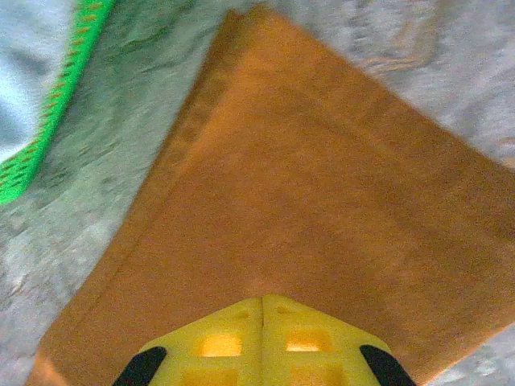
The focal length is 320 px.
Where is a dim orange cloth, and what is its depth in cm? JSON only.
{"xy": [298, 184], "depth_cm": 16.8}
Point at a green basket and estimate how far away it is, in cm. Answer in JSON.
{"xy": [18, 170], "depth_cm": 21.1}
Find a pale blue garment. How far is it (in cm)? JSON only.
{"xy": [35, 26], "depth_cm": 9.7}
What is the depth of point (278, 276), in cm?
17.9
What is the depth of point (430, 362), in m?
0.155
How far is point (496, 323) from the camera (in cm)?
14.4
